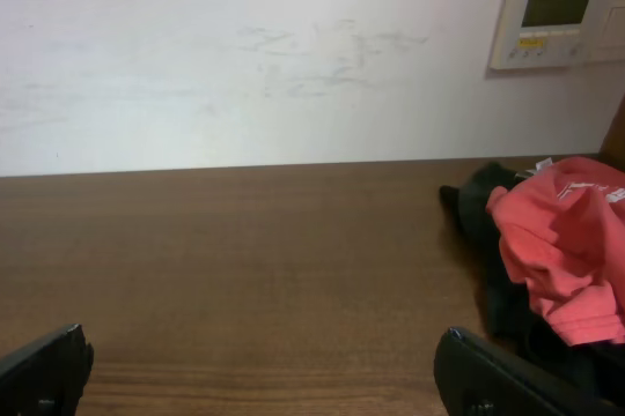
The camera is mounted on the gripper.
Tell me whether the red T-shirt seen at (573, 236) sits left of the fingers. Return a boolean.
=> false
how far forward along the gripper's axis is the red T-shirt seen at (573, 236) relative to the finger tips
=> Approximately 22.0 cm.
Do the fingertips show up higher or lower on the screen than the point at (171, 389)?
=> Higher.
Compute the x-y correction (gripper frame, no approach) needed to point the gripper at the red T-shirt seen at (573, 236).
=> Right 27.5 cm, down 9.0 cm.
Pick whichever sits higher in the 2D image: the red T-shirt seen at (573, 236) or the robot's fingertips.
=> The red T-shirt seen at (573, 236).
